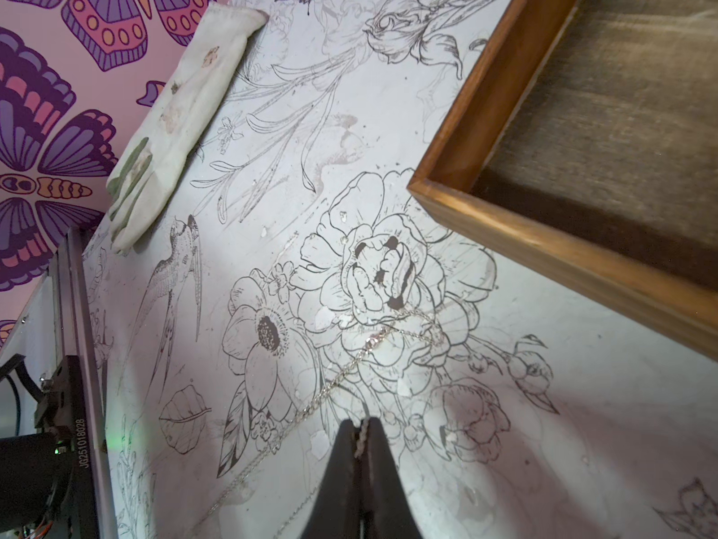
Operator: Point (510, 262) vs point (219, 482), which is nearer the lens?
Robot: point (510, 262)
Operator: What's the as-the-crow-flies distance from point (12, 223) to point (510, 262)? Round it.
Robot: 59 cm
Operator: Of the two, point (12, 223) and point (230, 295), which is closest to the camera?
Robot: point (230, 295)
Operator: Report the depth value at point (78, 393). Round it.
Robot: 29 cm
Operator: How far does point (304, 264) sit from point (282, 314)? Round it.
Robot: 3 cm
Operator: Please verify whether the lens is less than 34 cm from point (282, 314). (Y/N)
Robot: Y
Operator: Say the depth of point (304, 264). Round it.
Robot: 18 cm
